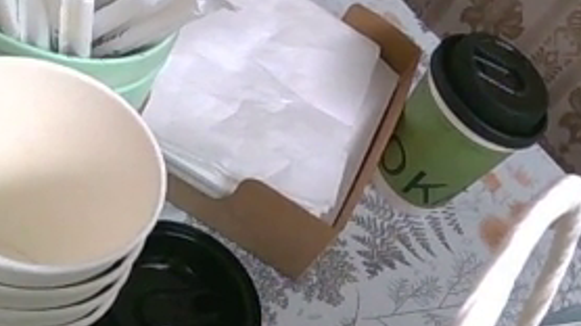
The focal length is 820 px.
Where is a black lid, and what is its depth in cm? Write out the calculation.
Location: (487, 82)
Endpoints: (444, 40), (540, 136)
Size in pixels = sqrt((540 - 444)^2 + (136 - 40)^2) = 136 px
Actual size ≈ 8.7 cm
Distance = focal length * actual size / size in pixels = 820 * 8.7 / 136 = 52.5 cm
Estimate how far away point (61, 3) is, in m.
0.269
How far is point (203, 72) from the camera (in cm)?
50.1
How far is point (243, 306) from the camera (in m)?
0.431
